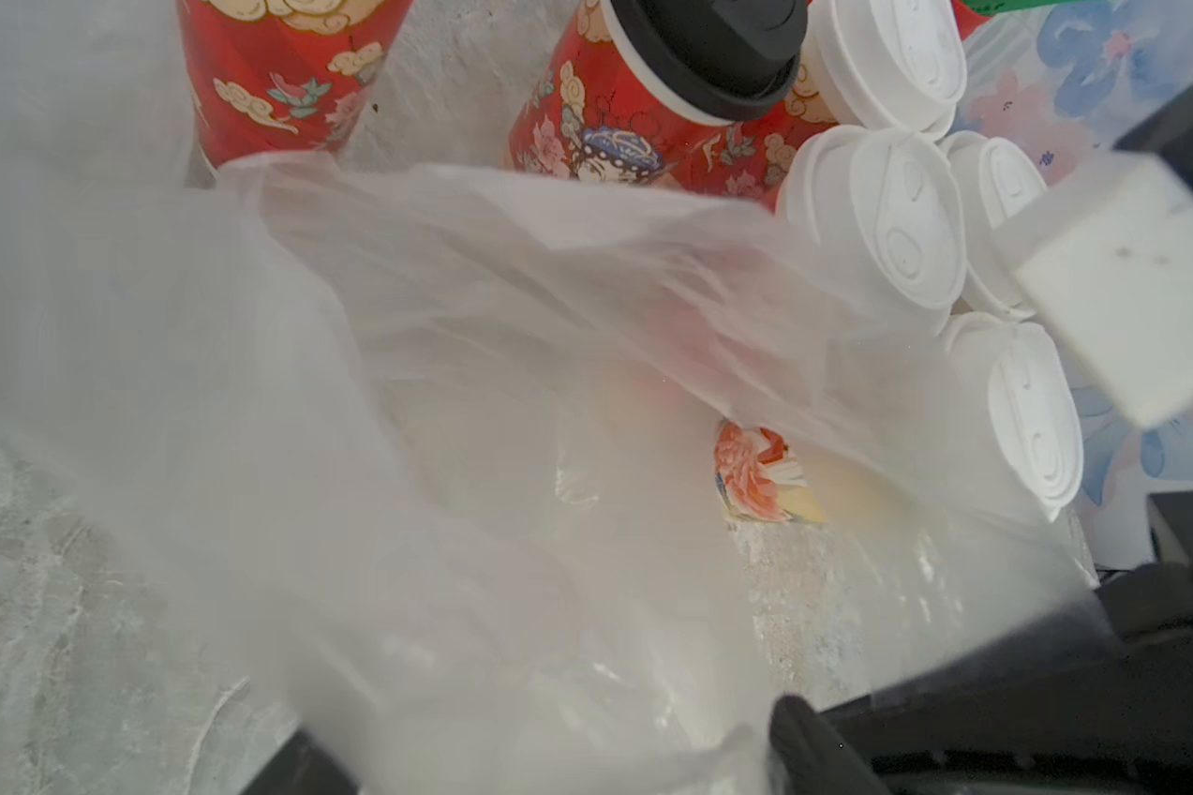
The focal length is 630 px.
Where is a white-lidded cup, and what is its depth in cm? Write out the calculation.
Pixel: (872, 198)
Edges: (813, 137), (964, 282)
Span in pixels = sqrt((964 - 813)^2 + (282 - 137)^2) = 209 px
True span ≈ 7.7 cm
Depth = focal length * true span / span in pixels = 630 * 7.7 / 209 = 23.2 cm
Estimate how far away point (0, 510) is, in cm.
23.0
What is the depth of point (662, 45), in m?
0.216
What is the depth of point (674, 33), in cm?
21.5
